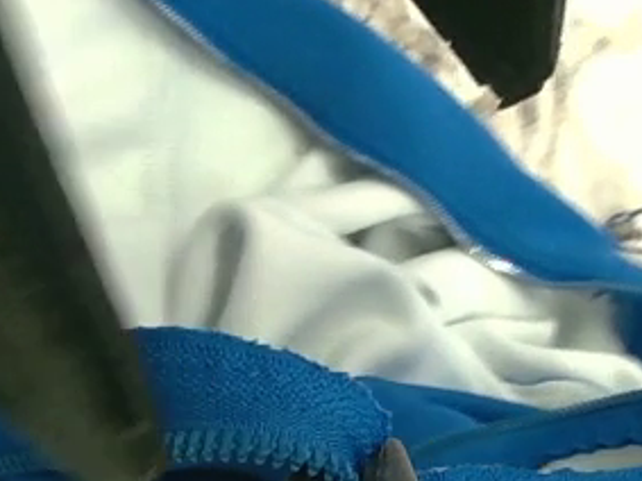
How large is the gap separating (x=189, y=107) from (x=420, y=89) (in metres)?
0.108

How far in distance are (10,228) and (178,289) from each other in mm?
277

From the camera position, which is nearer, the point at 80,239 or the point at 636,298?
the point at 80,239

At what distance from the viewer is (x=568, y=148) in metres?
0.523

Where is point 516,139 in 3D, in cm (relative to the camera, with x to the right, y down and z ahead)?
(11.1, -5.7, 50.7)

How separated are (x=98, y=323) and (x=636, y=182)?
513mm

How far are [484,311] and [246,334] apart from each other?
133 millimetres

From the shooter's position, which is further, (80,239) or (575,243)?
(575,243)

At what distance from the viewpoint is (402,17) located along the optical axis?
493 mm

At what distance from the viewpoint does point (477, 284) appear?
405 millimetres

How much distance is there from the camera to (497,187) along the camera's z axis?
1.381ft

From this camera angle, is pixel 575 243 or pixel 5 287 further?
pixel 575 243

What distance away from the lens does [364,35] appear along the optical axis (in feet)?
1.406

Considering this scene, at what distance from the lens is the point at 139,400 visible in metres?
0.084

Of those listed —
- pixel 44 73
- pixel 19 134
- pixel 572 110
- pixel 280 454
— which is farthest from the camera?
pixel 572 110

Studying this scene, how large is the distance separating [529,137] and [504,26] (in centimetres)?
38.9

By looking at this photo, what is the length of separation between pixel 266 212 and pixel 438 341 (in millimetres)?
95

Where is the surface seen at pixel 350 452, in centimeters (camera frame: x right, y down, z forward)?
(0.4, 3.0, 12.5)

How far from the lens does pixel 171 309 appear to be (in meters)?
0.342

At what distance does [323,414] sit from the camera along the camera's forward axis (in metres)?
0.125

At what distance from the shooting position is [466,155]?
0.423 m

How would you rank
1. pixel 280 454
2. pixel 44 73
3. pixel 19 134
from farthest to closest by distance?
1. pixel 44 73
2. pixel 280 454
3. pixel 19 134

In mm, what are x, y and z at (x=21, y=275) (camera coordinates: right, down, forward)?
(-22, 3, 68)
